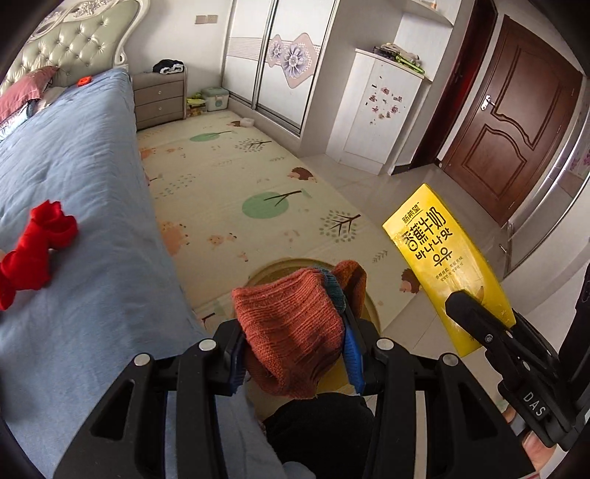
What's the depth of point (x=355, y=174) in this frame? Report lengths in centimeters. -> Roughly 133.3 cm from the viewpoint.
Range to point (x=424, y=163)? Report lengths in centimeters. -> Looks like 179.0 cm.
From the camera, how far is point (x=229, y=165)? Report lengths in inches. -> Around 43.6 in.
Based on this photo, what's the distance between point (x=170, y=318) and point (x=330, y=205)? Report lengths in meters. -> Close to 0.968 m.
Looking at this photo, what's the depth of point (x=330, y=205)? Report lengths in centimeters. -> It's 106.1 cm away.
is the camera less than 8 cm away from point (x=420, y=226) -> no
